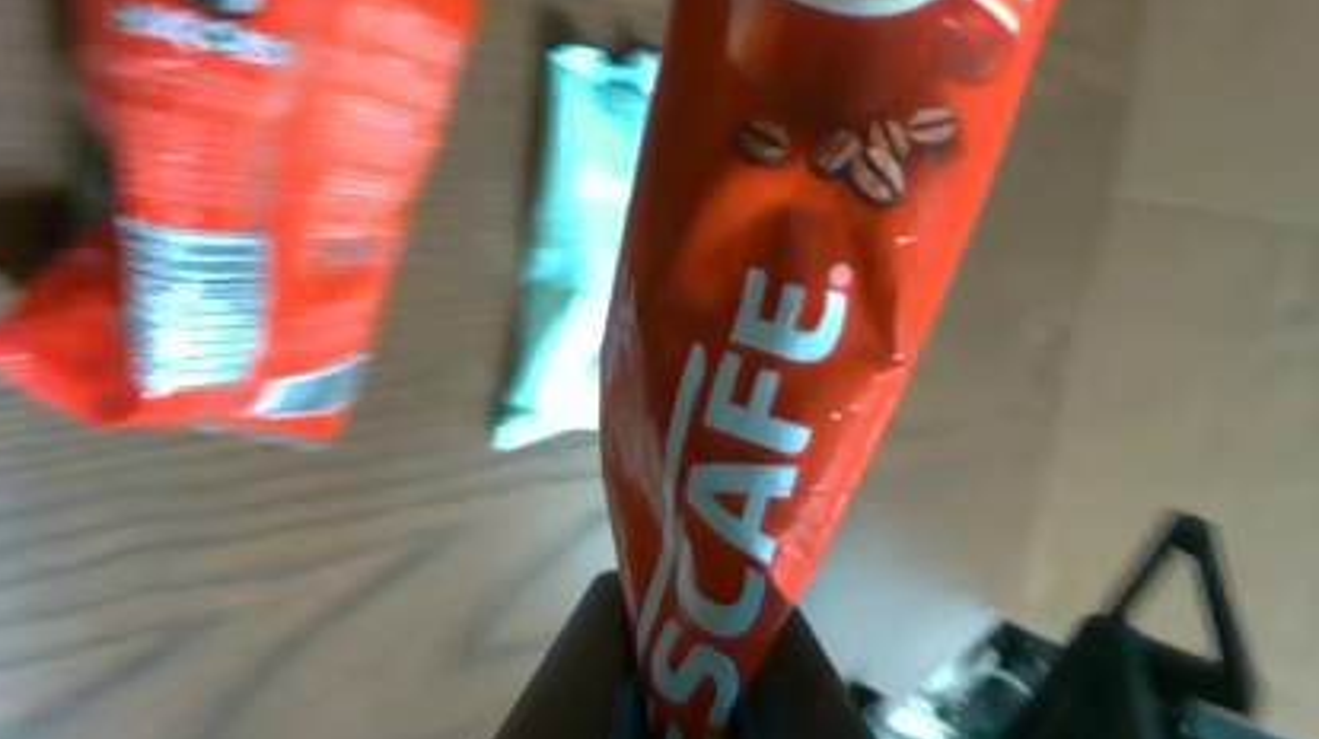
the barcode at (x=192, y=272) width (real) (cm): 2.5
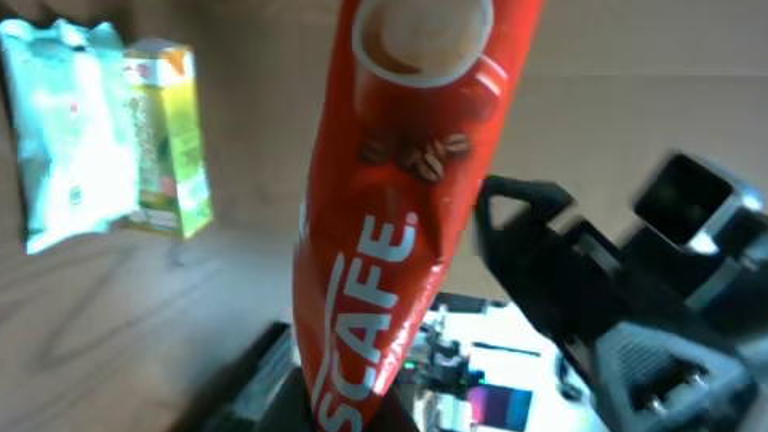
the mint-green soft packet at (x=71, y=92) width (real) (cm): 6.5
